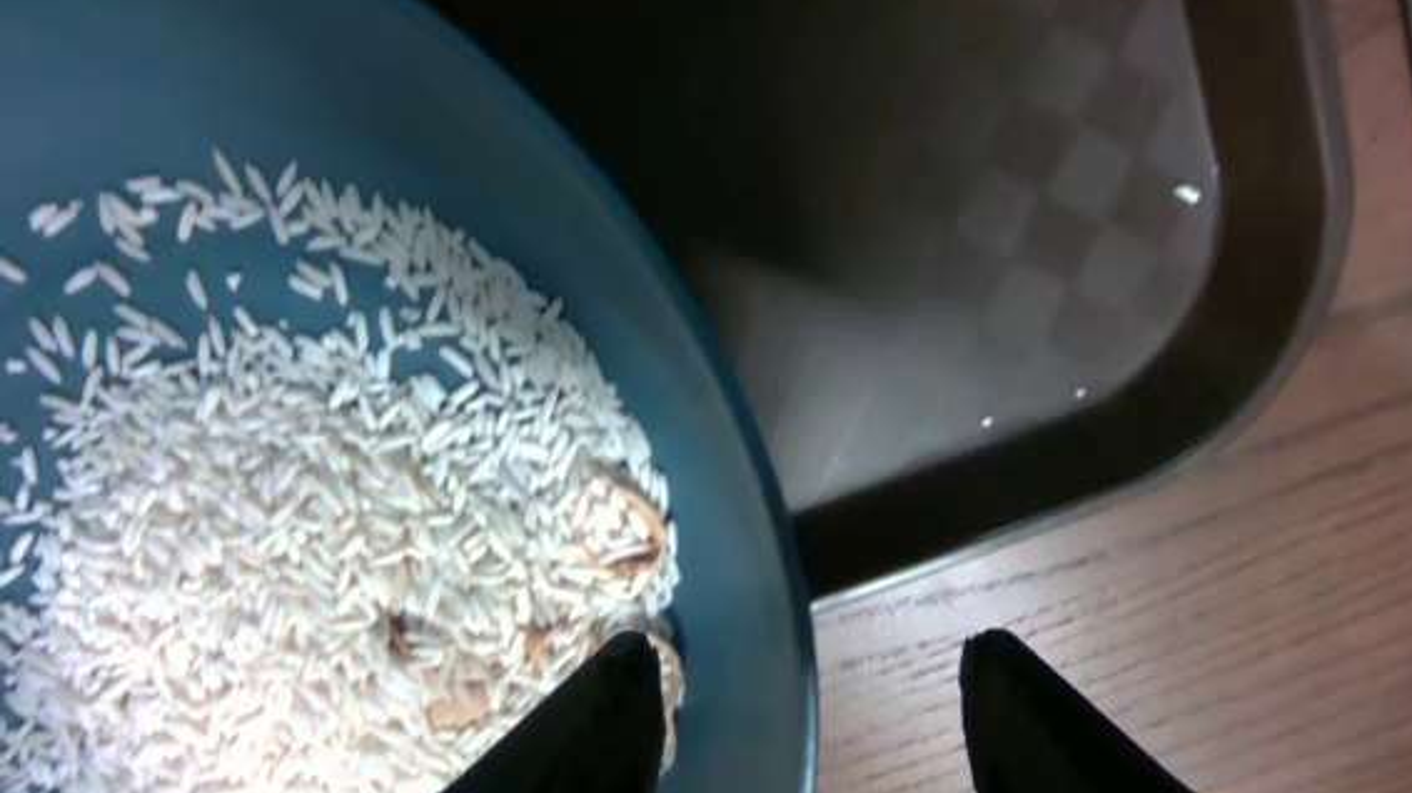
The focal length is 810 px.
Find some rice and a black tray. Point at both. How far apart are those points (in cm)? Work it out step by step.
Rice: pixel (362, 544), depth: about 13.3 cm
Black tray: pixel (974, 153), depth: about 13.7 cm
Gap in the image plane: about 12.1 cm
Depth gap = 13.7 - 13.3 = 0.4 cm
Straight-line distance = sqrt(gap in the image plane^2 + depth gap^2) = sqrt(12.1^2 + 0.4^2) = 12.1 cm
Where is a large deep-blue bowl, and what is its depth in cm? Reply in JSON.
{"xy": [240, 46], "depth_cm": 11.1}
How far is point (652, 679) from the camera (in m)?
0.097
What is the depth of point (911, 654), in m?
0.171
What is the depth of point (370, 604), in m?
0.134
